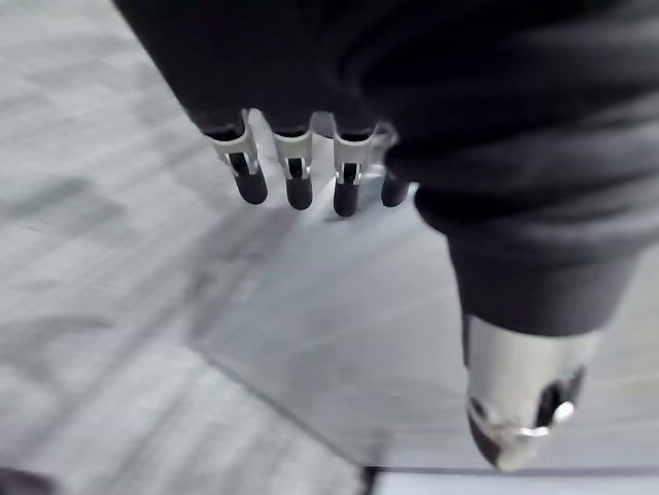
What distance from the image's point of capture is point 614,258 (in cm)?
6.3

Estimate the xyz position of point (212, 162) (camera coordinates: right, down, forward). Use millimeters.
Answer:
(-315, -234, 790)

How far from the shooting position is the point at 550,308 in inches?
4.03

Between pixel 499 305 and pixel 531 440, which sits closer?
pixel 499 305

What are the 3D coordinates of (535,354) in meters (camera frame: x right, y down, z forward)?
(0.074, 0.037, 0.116)

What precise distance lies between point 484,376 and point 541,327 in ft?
0.134

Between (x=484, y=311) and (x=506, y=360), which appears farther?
(x=506, y=360)

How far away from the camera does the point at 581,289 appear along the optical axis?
0.086 meters

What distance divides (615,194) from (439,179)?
3.1 centimetres

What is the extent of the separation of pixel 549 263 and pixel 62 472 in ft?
2.006

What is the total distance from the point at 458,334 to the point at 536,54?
29.4 centimetres

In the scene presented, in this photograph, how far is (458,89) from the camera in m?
0.052

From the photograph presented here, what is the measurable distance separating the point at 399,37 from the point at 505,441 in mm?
173

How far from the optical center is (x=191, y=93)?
0.073 meters

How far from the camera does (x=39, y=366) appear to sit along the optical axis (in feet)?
1.458

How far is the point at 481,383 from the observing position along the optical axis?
141 millimetres

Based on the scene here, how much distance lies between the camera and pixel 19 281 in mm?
473

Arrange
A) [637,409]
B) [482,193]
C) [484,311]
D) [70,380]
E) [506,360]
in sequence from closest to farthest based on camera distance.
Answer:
[482,193]
[484,311]
[506,360]
[637,409]
[70,380]

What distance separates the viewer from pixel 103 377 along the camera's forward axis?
0.482 meters

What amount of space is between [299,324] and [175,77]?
14.43 inches

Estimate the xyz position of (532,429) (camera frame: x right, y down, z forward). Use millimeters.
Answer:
(87, 78, 139)

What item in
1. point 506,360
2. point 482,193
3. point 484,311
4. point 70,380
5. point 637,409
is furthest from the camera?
point 70,380

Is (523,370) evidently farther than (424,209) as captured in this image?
Yes
